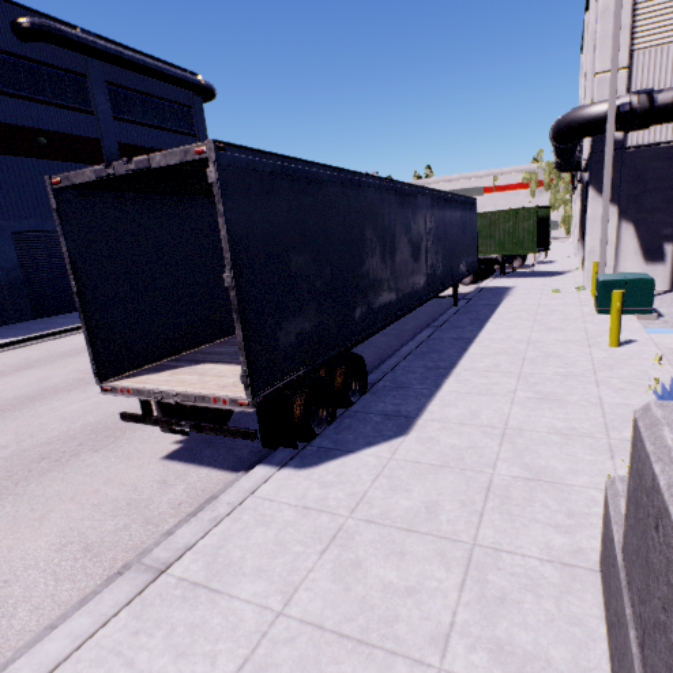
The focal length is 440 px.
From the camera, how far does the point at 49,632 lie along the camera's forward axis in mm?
3626

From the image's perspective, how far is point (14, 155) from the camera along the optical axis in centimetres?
2221

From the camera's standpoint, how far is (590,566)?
3433mm

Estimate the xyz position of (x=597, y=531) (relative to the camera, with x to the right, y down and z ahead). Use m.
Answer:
(2.37, 1.77, 3.80)

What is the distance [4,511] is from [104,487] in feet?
3.75

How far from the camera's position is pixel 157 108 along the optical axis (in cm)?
2980

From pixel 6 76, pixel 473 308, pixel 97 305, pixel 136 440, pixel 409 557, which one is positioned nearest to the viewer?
pixel 409 557

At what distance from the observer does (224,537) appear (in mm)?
4291

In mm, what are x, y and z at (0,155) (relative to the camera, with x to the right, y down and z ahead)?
(-15950, -8556, 21696)

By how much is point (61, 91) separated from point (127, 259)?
24283 mm

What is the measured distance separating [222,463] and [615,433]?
537cm

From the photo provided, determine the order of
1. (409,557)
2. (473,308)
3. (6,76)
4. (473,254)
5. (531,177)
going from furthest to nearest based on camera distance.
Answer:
(531,177)
(6,76)
(473,254)
(473,308)
(409,557)

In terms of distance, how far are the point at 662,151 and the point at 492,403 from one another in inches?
552

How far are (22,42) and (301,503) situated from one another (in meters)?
28.4

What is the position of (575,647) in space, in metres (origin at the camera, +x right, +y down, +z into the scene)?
(1.60, 2.08, 2.78)

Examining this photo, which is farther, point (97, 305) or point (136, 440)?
point (136, 440)

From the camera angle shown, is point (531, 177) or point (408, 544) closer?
point (408, 544)

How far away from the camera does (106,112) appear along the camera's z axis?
86.2ft

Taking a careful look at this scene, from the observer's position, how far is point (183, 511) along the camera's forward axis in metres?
5.26

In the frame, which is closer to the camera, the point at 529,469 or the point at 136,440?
the point at 529,469

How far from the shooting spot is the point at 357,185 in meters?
7.41

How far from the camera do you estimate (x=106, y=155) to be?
26.3 m

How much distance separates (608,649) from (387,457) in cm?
304
